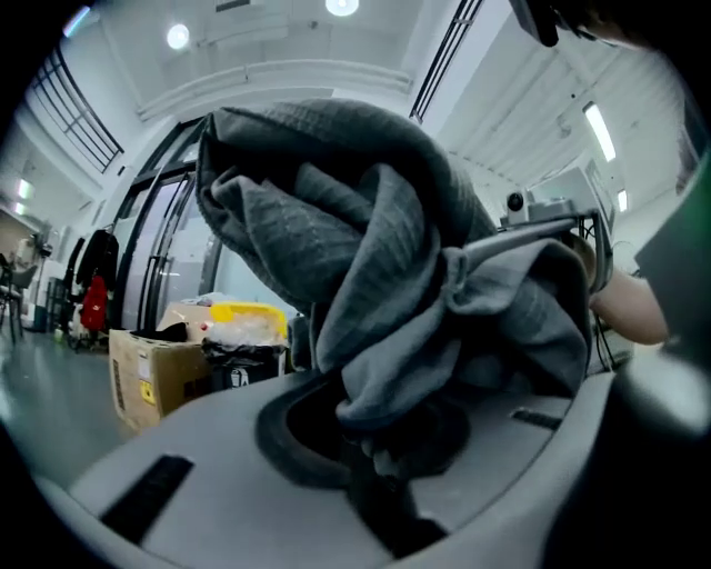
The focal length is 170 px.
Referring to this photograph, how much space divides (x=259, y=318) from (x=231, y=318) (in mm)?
147

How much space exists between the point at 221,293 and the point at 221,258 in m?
0.551

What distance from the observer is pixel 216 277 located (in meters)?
1.297

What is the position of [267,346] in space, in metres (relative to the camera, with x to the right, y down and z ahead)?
(-0.388, 0.278, 0.643)

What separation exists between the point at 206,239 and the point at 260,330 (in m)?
1.413

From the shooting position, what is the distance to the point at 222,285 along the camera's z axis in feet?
4.282

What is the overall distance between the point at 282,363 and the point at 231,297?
0.714 metres

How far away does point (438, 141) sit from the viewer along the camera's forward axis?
1.343m

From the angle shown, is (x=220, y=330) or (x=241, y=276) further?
(x=241, y=276)

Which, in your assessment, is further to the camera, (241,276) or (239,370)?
(241,276)

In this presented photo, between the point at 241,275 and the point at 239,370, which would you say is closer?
the point at 239,370

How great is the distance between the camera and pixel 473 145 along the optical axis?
4.849 feet

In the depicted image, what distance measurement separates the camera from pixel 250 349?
1.982 ft

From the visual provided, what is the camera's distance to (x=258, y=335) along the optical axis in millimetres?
664

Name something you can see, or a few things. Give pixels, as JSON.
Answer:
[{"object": "cloth", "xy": [368, 256]}]

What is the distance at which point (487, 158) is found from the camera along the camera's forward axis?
1.611 metres

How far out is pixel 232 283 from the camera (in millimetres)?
1328

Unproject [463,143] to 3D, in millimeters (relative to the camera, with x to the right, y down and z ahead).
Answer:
(1325, -1716, 1504)
